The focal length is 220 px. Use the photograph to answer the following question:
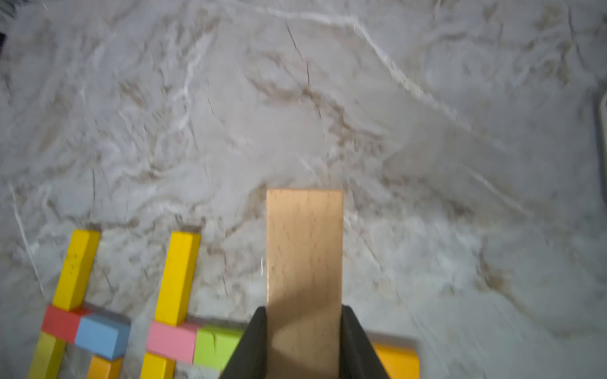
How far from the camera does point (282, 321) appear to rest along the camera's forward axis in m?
0.082

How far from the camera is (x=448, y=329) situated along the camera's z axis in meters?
0.193

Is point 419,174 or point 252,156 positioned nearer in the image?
point 419,174

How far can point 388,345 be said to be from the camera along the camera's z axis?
20.1cm

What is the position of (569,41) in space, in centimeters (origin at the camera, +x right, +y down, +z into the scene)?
(25.2, -13.1, 21.2)

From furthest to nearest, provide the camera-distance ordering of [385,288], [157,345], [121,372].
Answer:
1. [121,372]
2. [157,345]
3. [385,288]

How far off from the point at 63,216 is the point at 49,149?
116mm

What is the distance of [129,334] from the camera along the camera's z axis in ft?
0.862

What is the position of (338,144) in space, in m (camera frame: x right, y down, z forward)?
(0.039, -0.046, 0.247)

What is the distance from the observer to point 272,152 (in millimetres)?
264

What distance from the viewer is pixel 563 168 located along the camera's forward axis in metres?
0.195

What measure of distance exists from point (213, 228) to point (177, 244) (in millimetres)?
41

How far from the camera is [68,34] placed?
405 mm

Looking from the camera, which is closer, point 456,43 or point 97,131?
point 456,43

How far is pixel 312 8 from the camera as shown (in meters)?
0.289

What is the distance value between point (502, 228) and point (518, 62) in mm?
153

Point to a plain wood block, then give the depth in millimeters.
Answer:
[304, 255], 82 millimeters

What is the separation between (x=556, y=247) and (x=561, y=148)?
8.1cm
